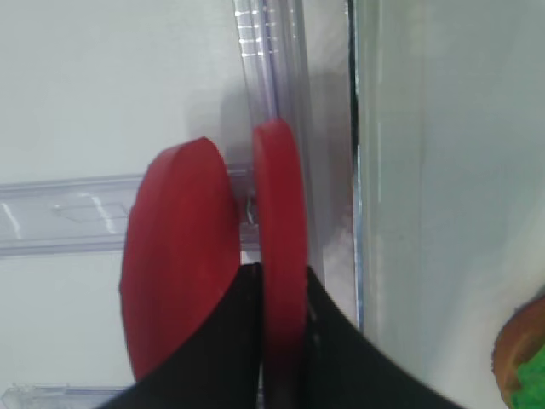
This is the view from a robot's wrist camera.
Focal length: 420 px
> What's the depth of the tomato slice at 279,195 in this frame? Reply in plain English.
Looking through the camera, the tomato slice at 279,195 is about 0.084 m away.
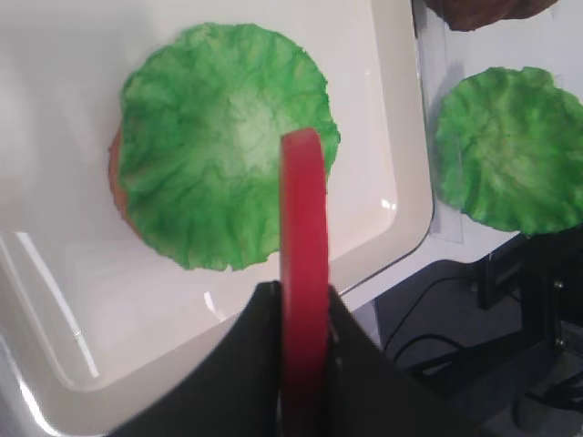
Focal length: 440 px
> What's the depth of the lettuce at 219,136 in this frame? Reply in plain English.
Looking through the camera, the lettuce at 219,136 is about 0.216 m away.
